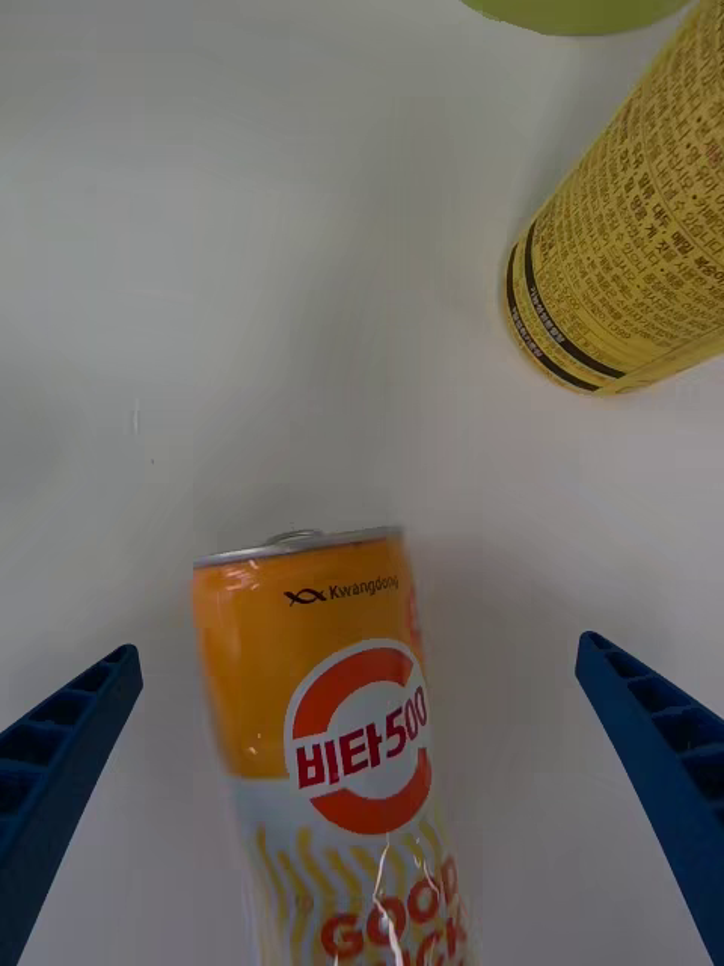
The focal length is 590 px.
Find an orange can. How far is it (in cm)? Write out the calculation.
Pixel: (317, 682)
Endpoints: (228, 770), (430, 742)
Size in pixels = sqrt((430 - 228)**2 + (770 - 742)**2) = 204 px
True size ~ 4.2 cm
Distance = focal length * true size / size in pixels = 590 * 4.2 / 204 = 12.1 cm
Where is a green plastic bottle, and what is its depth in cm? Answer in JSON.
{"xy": [534, 15], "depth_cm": 19.8}
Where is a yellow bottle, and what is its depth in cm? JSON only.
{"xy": [629, 266], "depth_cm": 12.7}
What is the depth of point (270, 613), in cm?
11.6
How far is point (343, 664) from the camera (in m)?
0.12
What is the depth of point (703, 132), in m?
0.10
